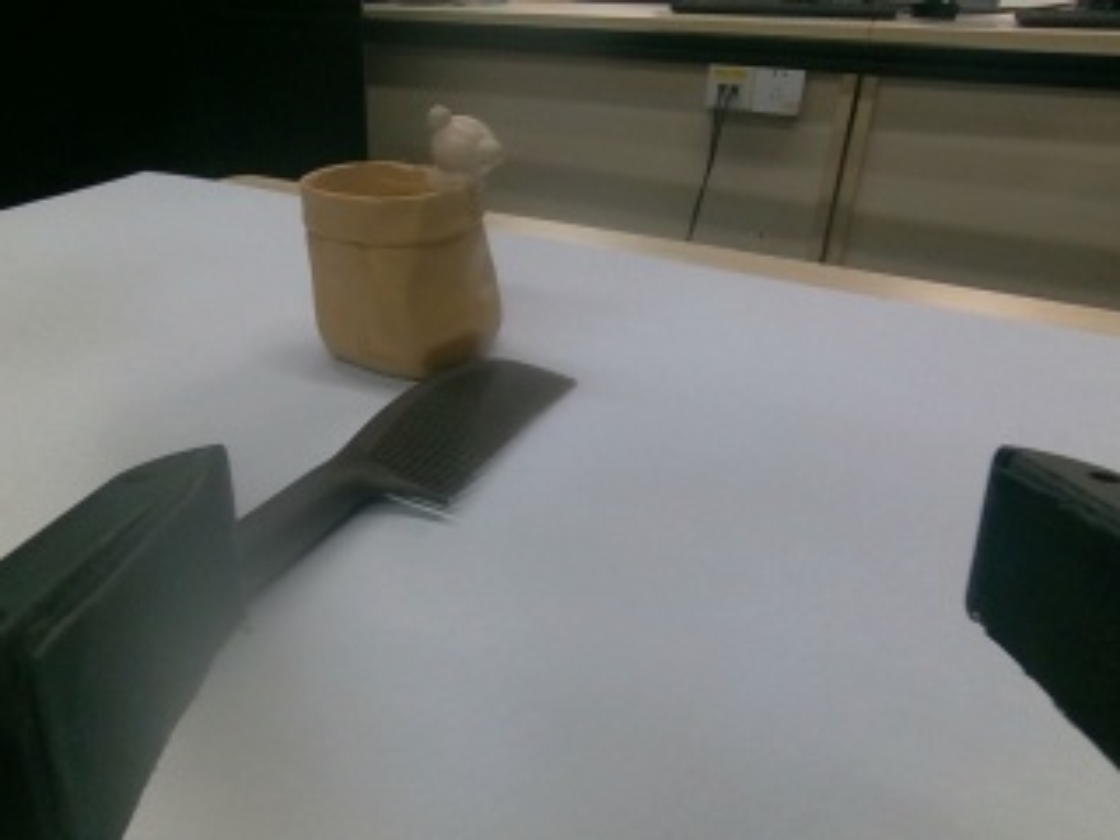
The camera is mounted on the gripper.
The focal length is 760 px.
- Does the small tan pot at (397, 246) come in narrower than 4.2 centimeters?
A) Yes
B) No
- B) No
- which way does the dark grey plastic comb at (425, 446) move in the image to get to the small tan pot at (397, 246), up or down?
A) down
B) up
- B) up
